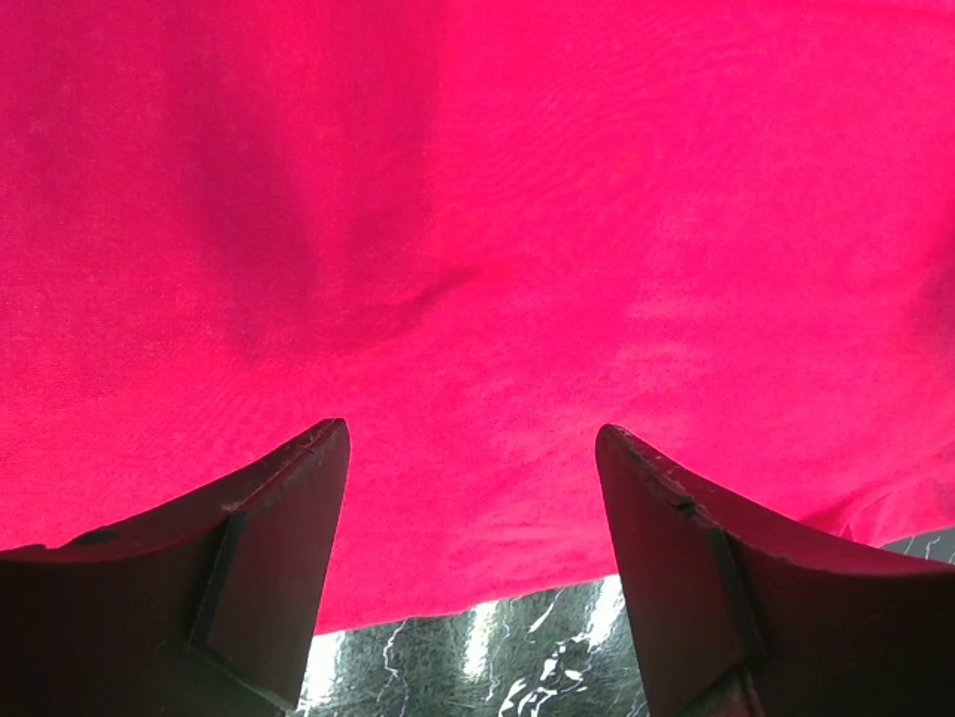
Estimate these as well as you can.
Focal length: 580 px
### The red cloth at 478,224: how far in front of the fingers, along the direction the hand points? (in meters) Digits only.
0.062

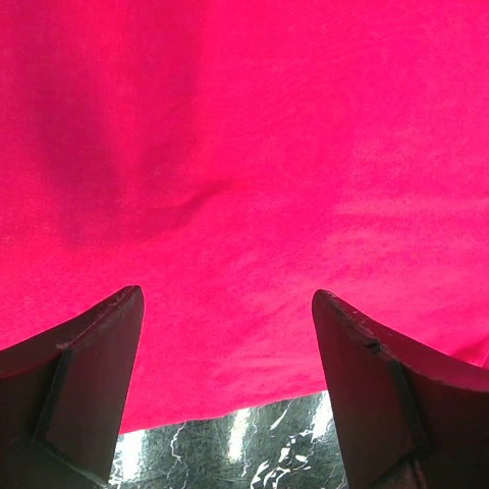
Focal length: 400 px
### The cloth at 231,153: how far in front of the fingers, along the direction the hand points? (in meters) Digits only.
0.062

